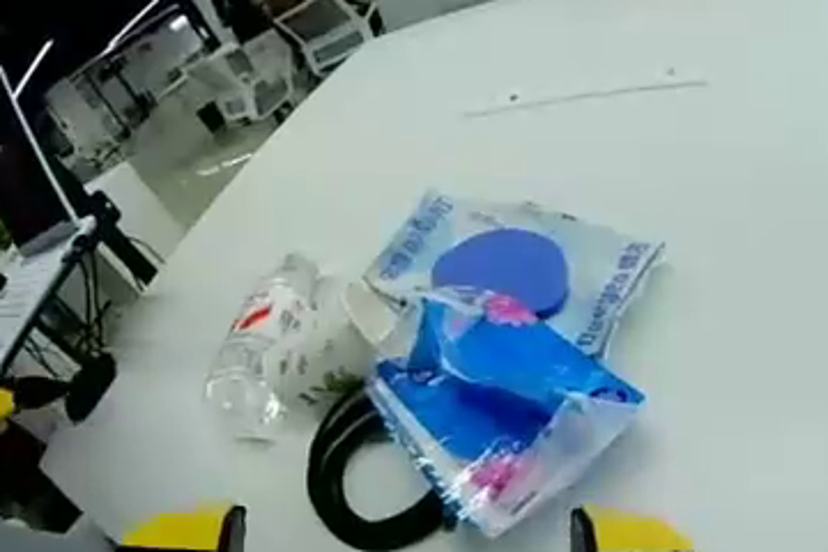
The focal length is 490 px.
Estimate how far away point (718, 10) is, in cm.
51.4
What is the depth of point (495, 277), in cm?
34.1
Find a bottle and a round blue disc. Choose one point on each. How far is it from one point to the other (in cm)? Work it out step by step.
Bottle: at (238, 389), depth: about 34.5 cm
Round blue disc: at (514, 263), depth: about 34.2 cm
Offset in the image plane: about 22.4 cm
Depth offset = 34.5 - 34.2 = 0.3 cm
Total distance = sqrt(offset in the image plane^2 + depth offset^2) = sqrt(22.4^2 + 0.3^2) = 22.4 cm
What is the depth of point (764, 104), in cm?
34.5
